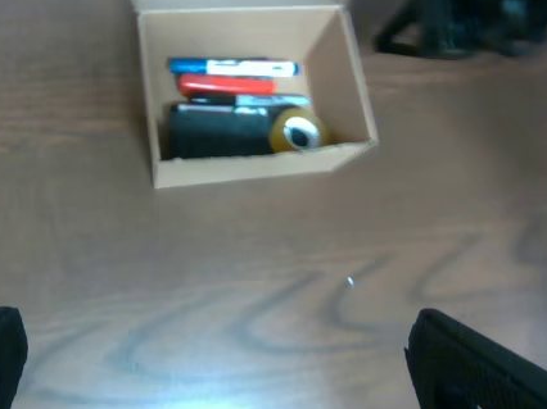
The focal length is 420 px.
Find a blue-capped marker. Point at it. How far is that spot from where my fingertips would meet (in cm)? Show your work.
Where the fingertips would meet: pixel (209, 331), depth ≈ 9.5 cm
Blue-capped marker: pixel (215, 67), depth ≈ 42.9 cm
Ahead = object depth − fingertip depth = 42.9 − 9.5 = 33.4 cm
Right of the fingertips ≈ 0.2 cm
Down from the fingertips ≈ -15.4 cm
Distance = √(ahead² + right² + down²) = √(33.4² + 0.2² + (-15.4)²) = 36.8 cm
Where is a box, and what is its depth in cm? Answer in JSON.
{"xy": [229, 4], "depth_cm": 38.6}
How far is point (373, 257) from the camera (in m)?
0.440
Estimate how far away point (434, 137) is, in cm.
48.5
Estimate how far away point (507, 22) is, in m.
0.297
